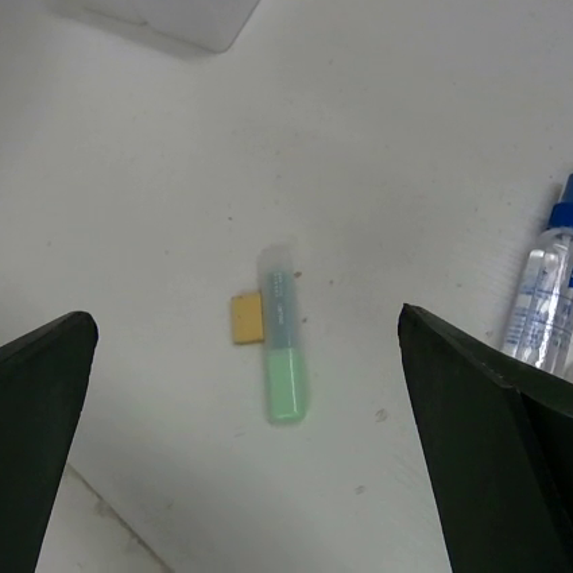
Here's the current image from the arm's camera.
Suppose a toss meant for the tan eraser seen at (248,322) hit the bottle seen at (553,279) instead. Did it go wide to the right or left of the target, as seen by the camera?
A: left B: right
B: right
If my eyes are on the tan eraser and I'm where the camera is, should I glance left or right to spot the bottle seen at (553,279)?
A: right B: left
A: right
